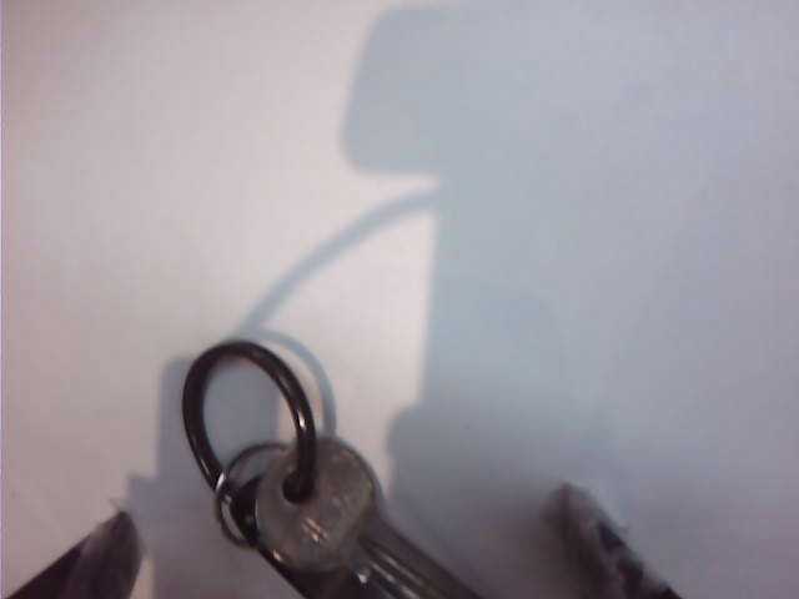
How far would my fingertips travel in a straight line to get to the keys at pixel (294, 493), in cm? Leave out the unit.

1.8

